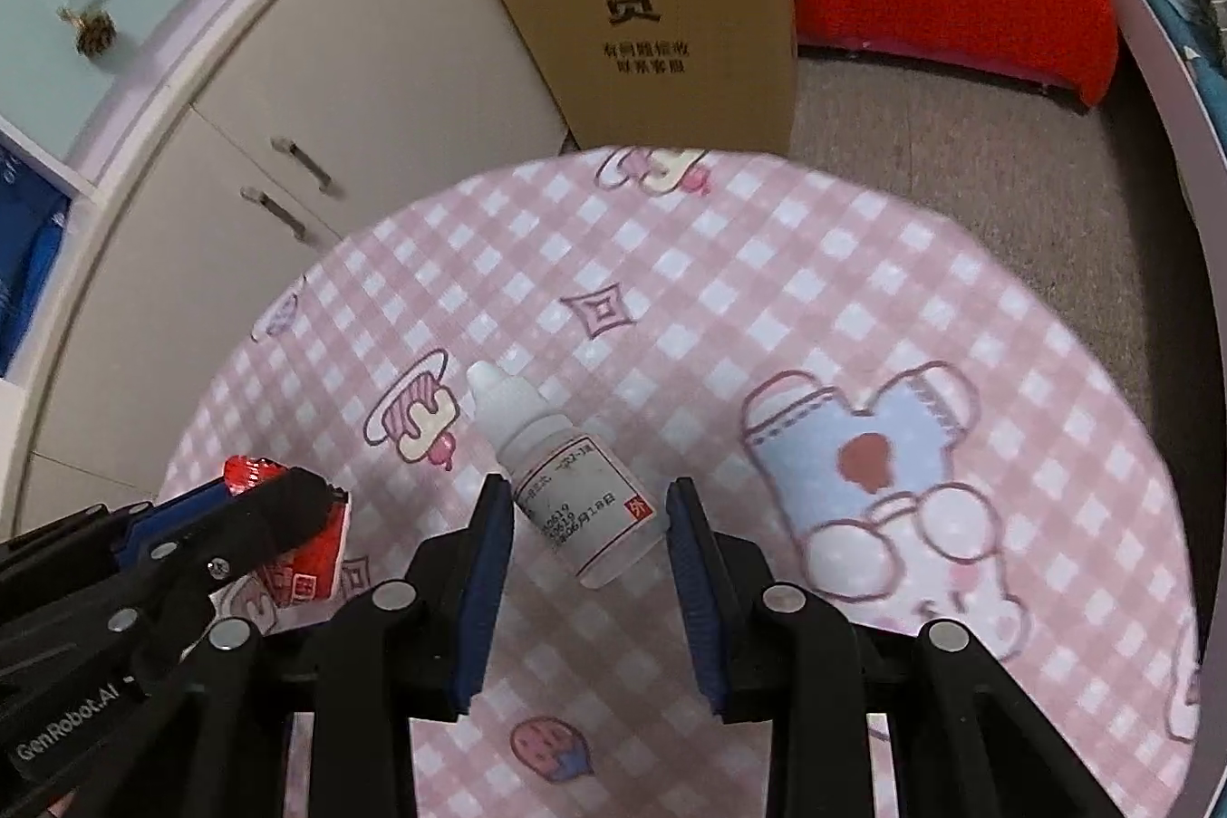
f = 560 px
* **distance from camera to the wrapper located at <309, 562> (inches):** 5
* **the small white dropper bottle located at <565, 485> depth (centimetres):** 11
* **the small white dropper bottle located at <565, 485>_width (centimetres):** 2
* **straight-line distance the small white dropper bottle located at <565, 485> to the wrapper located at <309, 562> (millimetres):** 79
